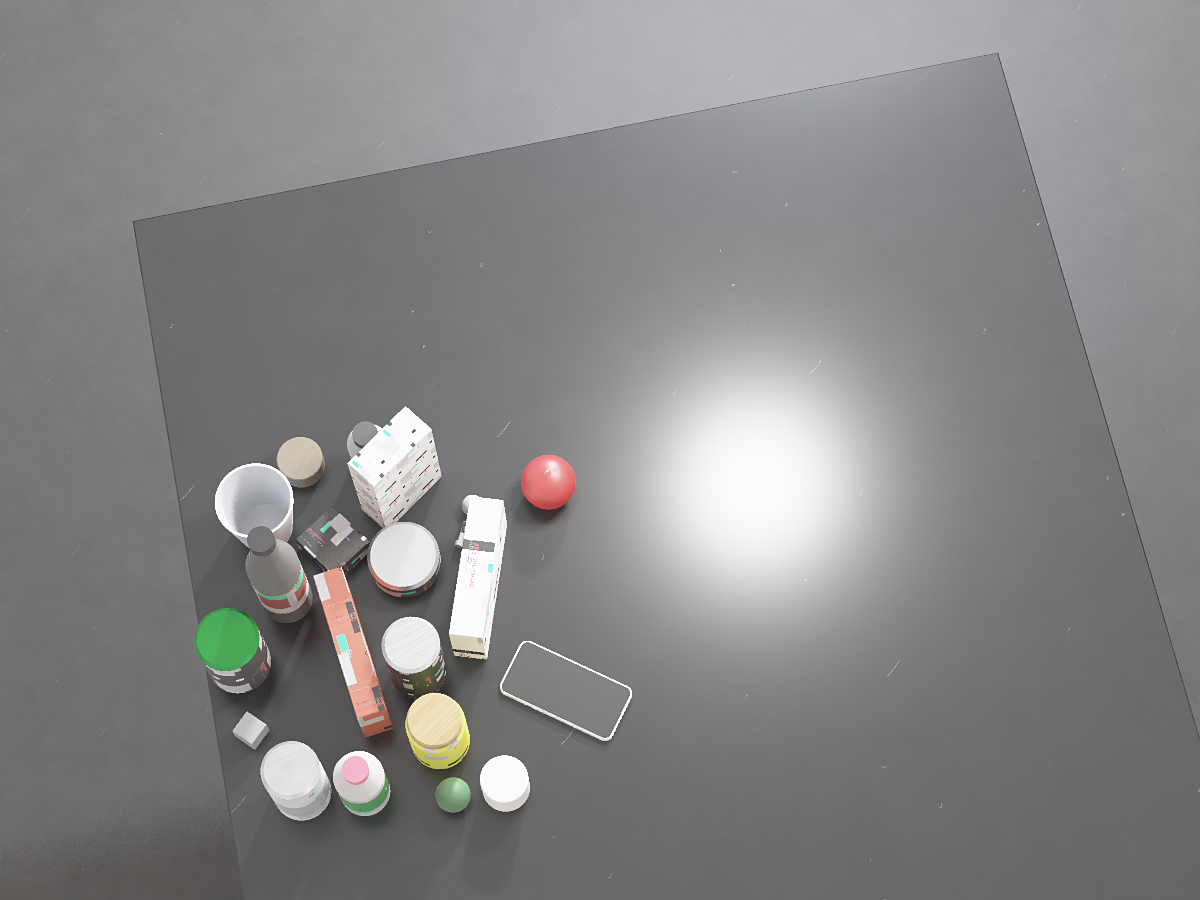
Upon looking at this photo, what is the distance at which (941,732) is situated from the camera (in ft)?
9.853

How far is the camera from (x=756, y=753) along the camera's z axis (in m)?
2.998

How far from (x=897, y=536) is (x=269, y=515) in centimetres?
74.7

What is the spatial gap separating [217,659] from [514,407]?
0.486 m

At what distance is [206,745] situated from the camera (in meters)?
3.693

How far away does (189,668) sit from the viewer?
3731 mm

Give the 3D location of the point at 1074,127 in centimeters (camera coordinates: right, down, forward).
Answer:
(73.0, -49.6, 400.2)

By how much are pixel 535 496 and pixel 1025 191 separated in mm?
733

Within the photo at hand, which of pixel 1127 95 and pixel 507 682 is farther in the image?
pixel 1127 95

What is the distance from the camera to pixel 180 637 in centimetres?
374.7

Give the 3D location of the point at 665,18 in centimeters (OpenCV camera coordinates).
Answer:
(10.3, -67.6, 407.5)

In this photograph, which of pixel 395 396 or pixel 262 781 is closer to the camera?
pixel 262 781

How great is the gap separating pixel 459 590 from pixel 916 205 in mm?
767

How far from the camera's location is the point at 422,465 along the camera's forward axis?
3.027m

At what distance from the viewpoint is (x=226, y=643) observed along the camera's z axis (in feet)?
9.635

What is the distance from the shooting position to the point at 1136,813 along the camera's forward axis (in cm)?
296.8

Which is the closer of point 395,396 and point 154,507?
point 395,396
